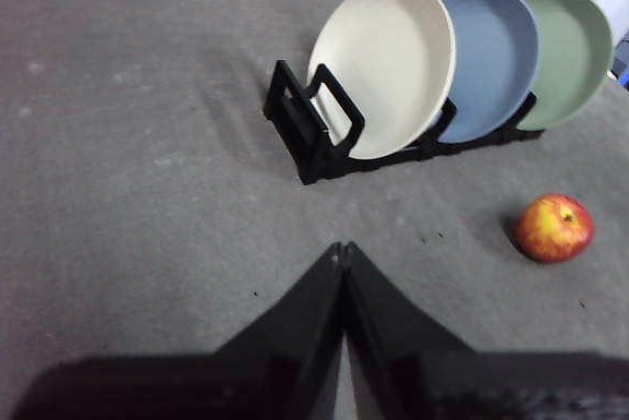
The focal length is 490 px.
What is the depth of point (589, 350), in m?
0.491
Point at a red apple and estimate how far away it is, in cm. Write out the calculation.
Position in the image: (555, 226)
Endpoints: (528, 255), (580, 203)
Size in the image = √((580 - 528)² + (255 - 203)²) = 74 px
Physical size ≈ 8.0 cm
Distance from the camera = focal length · physical size / size in the image = 490 · 8.0 / 74 = 53.0 cm
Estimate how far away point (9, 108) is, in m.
0.489
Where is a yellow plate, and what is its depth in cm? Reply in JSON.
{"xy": [383, 63], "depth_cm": 57.2}
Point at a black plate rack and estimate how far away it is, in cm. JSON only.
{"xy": [313, 129], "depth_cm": 53.2}
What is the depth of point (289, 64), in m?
0.691
